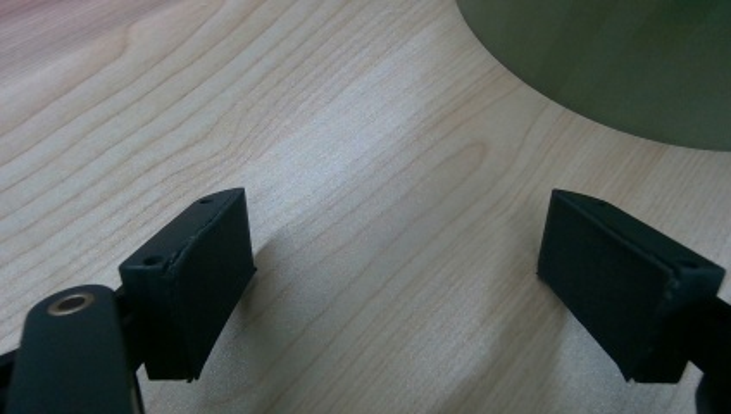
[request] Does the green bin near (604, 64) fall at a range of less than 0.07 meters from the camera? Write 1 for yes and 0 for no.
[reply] 0
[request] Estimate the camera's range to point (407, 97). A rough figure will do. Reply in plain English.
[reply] About 0.13 meters.
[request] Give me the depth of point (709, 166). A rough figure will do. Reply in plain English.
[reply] About 0.11 meters from the camera.
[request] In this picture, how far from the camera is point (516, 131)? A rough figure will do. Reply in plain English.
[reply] Roughly 0.12 meters from the viewpoint.
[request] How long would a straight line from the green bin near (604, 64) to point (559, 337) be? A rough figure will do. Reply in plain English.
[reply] roughly 0.08 meters
